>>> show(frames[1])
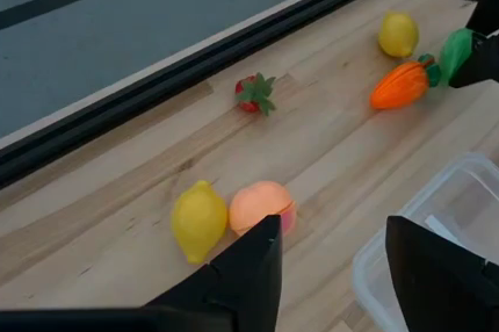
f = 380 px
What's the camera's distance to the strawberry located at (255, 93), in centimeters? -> 35 cm
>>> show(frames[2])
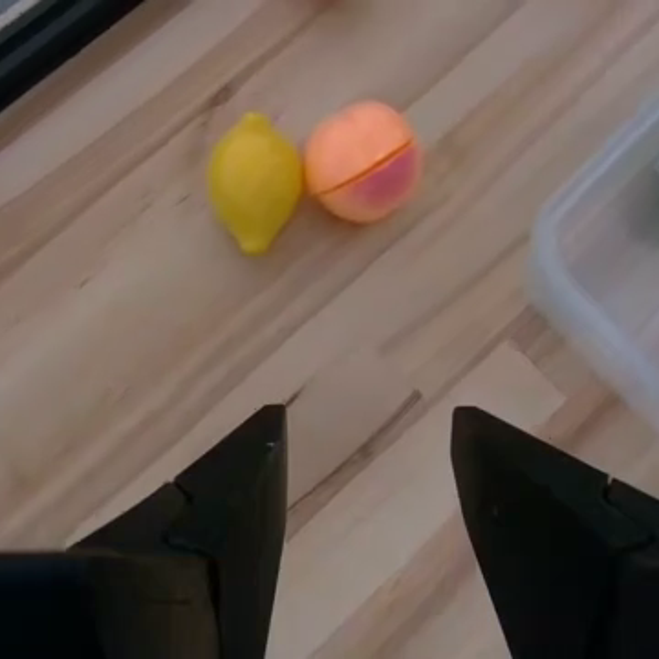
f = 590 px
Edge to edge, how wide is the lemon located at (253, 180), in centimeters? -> 4 cm
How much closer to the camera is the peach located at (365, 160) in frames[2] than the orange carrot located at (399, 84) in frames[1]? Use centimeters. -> 13 cm
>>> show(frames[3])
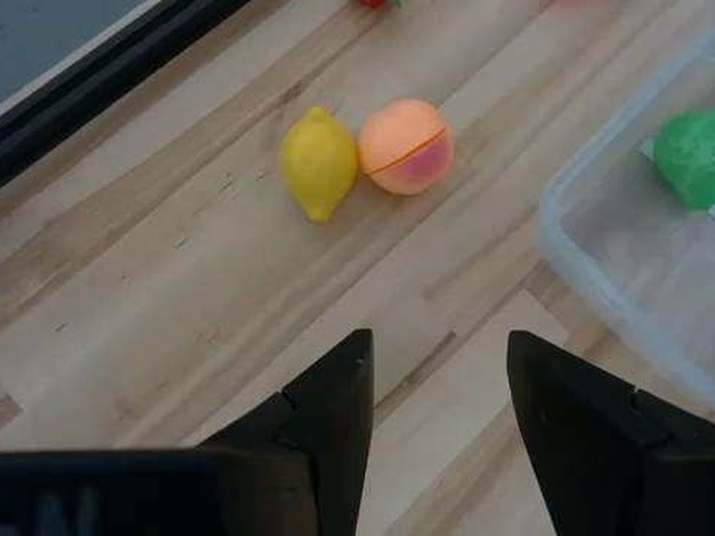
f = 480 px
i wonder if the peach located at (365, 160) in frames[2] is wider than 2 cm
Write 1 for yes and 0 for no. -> 1
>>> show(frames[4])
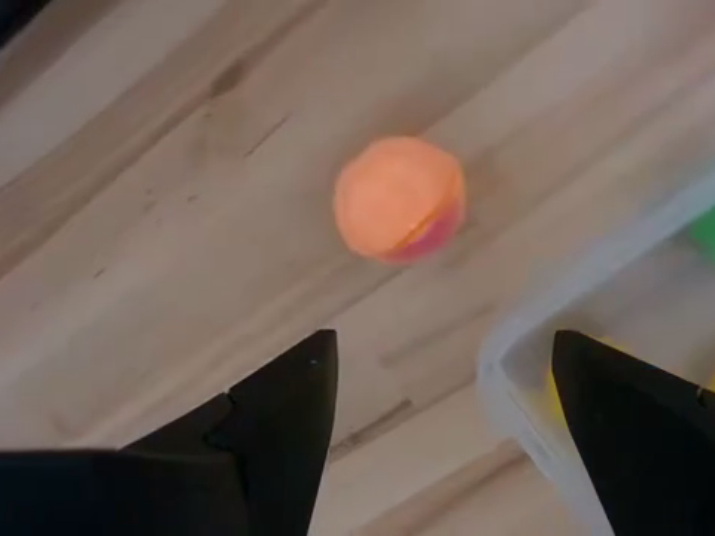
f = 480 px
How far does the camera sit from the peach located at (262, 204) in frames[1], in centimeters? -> 29 cm
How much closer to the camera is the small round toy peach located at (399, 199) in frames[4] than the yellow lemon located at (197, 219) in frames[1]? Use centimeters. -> 10 cm
